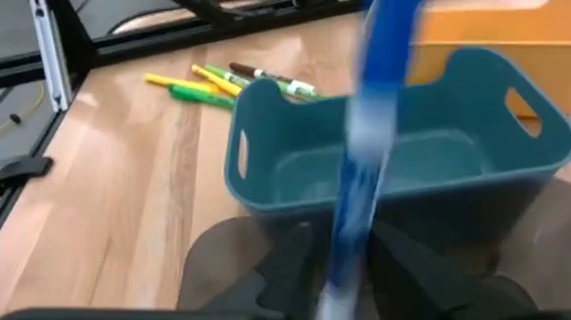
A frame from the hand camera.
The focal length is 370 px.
### How far away from the viewer does pixel (x=435, y=91) sit in centimeters? Return JSON.
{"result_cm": 30.2}

### How far away from the viewer does pixel (x=58, y=118) sit in centimeters? Return JSON.
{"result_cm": 47.4}

### How far away from the viewer does pixel (x=442, y=274) sit in centimeters? Return JSON.
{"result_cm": 6.8}

### How far away from the viewer does pixel (x=400, y=18) sit in centimeters? Return JSON.
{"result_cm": 7.1}

### How far away from the viewer does pixel (x=514, y=174) sit in centimeters? Return JSON.
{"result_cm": 17.8}

### How far away from the viewer does pixel (x=410, y=165) sit in centimeters? Return JSON.
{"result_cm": 30.0}

### Distance between pixel (x=410, y=165) and pixel (x=435, y=91) please
I need it in centimeters. Return JSON.
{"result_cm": 6.5}

